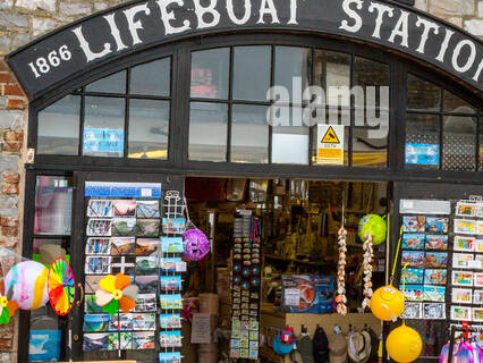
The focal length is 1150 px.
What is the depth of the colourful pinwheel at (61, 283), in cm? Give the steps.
Opposite edges: (59, 257), (63, 316)
True span ~ 39.2 cm
Span in the image = sqrt((63 - 59)**2 + (316 - 257)**2) = 59 px
Depth = focal length * true span / span in the image = 1150 * 39.2 / 59 = 764.1 cm
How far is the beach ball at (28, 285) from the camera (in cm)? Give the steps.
Opposite edges: (26, 259), (26, 311)
True span ~ 32.1 cm
Span in the image = 311 - 259 = 52 px
Depth = focal length * true span / span in the image = 1150 * 32.1 / 52 = 709.9 cm
